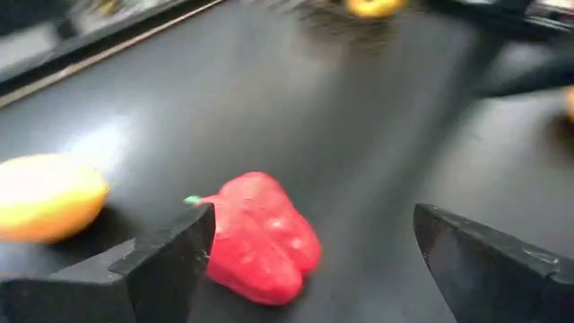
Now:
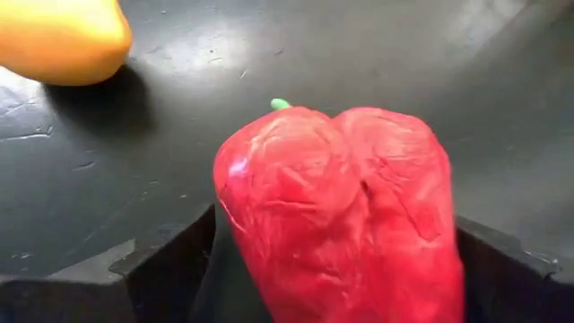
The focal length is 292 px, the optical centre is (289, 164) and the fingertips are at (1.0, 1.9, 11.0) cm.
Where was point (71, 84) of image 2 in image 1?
[71, 234]
